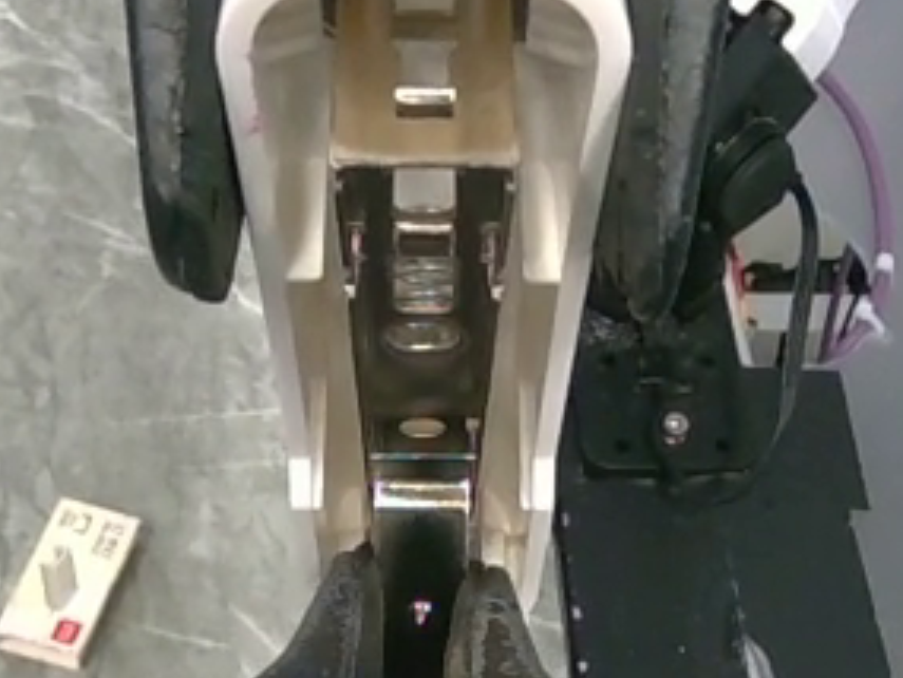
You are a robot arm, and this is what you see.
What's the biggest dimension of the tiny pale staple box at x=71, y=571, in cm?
about 5.5 cm
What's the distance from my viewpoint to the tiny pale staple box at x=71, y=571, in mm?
about 425 mm
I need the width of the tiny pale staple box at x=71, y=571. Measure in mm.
about 30 mm
